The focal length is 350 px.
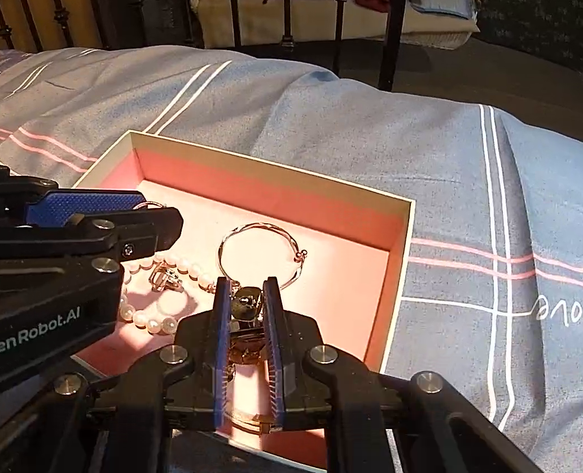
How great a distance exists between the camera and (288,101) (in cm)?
30.8

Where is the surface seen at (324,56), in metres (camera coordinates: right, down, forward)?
(0.137, -0.654, 1.153)

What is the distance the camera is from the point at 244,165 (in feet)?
0.69

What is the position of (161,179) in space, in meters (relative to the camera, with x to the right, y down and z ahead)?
(-0.098, -0.043, 0.249)

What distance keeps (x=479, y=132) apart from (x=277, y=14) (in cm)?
97.0

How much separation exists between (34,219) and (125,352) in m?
0.11

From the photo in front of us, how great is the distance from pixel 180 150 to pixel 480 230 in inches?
8.85

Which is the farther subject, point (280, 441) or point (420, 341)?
point (420, 341)

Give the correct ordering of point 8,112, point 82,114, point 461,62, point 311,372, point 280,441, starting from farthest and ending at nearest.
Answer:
point 461,62, point 8,112, point 82,114, point 280,441, point 311,372

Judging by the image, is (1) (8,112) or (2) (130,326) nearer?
(2) (130,326)

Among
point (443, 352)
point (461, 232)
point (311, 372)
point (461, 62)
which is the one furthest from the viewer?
point (461, 62)

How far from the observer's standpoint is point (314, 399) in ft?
0.24

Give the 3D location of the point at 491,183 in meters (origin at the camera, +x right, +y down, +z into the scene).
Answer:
(0.175, -0.040, 0.263)

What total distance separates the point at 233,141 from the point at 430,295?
196 mm

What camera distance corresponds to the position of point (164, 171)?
241 mm

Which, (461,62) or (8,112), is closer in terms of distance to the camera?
(8,112)

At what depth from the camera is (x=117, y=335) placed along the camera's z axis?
0.18m

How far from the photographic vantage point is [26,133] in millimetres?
270

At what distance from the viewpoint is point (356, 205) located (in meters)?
0.21

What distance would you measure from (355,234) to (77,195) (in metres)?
0.17

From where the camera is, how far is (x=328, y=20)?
3.306 feet

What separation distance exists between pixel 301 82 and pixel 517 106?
1496mm

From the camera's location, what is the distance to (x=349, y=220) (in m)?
0.22
